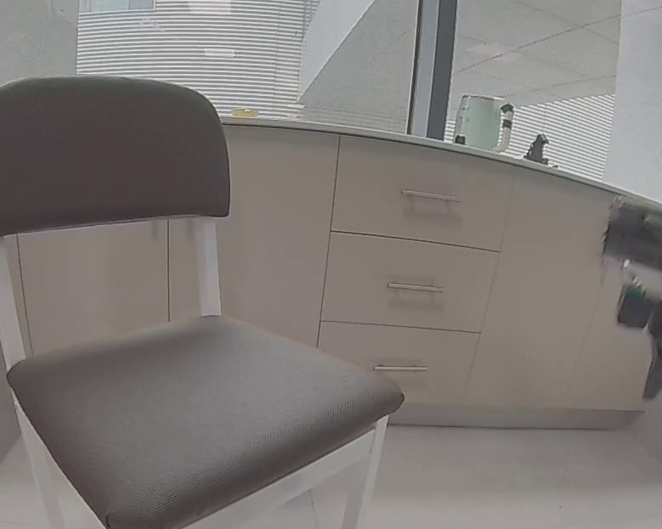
Could you figure out which of the point at (391,514) and the point at (242,408) is farther away?
Answer:
The point at (391,514) is deeper.
Camera-to-point at (246,380) range, in m?
Answer:
It's 0.47 metres away.
Need to know the nearer one: the point at (272,362) or the point at (346,440).
Answer:
The point at (346,440) is nearer.
